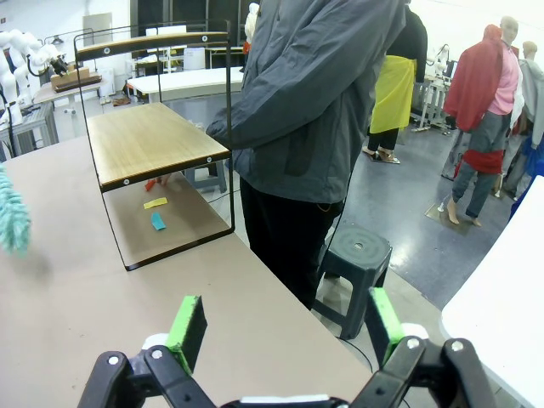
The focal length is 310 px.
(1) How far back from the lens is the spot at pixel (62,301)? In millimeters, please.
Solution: The camera is 388 millimeters from the spot at pixel (62,301).
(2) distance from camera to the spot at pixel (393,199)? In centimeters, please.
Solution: 243.7 centimeters, roughly.
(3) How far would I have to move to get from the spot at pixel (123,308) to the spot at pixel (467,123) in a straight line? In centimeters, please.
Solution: About 222.5 centimeters, straight-line.
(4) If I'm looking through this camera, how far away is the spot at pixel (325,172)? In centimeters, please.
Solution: Depth: 62.9 centimeters.
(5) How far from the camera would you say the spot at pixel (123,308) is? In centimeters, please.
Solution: Approximately 39.8 centimeters.
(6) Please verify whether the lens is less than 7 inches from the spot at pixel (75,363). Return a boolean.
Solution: false
